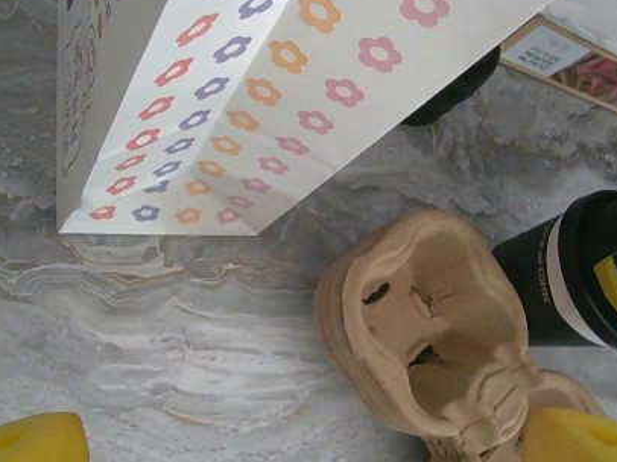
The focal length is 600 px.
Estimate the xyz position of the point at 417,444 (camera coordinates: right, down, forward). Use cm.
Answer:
(6.6, 13.0, 36.5)

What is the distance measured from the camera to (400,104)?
203mm

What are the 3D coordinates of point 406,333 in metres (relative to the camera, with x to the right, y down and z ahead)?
(0.057, 0.059, 0.348)

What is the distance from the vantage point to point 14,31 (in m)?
0.326

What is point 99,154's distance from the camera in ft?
0.685

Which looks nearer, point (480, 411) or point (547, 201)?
point (480, 411)

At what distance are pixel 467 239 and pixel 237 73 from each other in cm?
17.4

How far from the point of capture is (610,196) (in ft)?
1.085

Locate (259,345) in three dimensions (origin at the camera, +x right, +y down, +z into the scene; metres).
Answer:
(-0.028, 0.065, 0.340)

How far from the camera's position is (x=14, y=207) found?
11.94 inches

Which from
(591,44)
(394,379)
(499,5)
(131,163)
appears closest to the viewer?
(499,5)

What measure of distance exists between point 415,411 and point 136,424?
5.52 inches

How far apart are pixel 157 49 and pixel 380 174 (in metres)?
0.268

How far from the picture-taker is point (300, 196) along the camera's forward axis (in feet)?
0.953

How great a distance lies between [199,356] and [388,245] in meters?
0.118

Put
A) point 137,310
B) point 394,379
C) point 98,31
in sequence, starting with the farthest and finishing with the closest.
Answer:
point 137,310, point 394,379, point 98,31

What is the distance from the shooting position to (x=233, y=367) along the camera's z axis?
0.330 m

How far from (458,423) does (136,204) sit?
0.198 m

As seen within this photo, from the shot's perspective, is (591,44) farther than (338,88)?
Yes

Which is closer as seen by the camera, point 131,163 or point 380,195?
point 131,163

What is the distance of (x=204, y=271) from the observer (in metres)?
0.337

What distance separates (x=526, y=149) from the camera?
473mm
